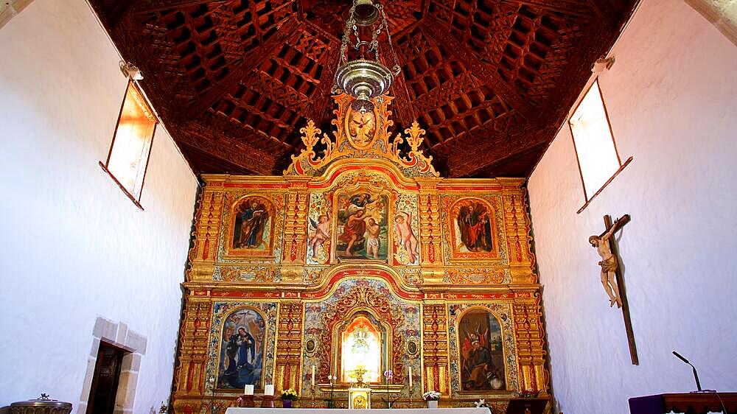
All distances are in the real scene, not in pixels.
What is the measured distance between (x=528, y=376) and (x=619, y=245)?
391cm

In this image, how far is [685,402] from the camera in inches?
173

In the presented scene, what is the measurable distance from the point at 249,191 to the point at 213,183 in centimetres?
87

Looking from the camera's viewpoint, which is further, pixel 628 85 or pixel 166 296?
pixel 166 296

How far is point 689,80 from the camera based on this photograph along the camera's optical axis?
6266 millimetres

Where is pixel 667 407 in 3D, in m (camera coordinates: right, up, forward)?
(2.57, -1.72, 4.56)

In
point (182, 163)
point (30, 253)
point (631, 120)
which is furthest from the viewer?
point (182, 163)

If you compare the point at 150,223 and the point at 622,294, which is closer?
the point at 622,294

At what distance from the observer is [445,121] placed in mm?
12359

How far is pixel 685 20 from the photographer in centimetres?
641

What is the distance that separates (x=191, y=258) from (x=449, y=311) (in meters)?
5.69

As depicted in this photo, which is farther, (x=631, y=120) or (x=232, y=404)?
(x=232, y=404)

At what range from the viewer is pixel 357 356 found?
1085cm

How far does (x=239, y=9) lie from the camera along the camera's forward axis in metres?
9.82

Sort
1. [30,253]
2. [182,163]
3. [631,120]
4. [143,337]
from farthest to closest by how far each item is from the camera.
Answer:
[182,163] → [143,337] → [631,120] → [30,253]

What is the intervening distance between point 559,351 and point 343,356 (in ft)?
13.9

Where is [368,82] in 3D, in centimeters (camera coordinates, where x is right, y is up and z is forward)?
(-1, 170, 721)

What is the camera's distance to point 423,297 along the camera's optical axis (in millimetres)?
11242

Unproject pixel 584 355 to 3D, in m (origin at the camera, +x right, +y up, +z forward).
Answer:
(3.68, -2.53, 9.03)

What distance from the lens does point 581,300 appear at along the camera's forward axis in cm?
916

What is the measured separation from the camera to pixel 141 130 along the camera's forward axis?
970 cm

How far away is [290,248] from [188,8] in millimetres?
5234

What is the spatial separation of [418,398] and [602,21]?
24.4ft
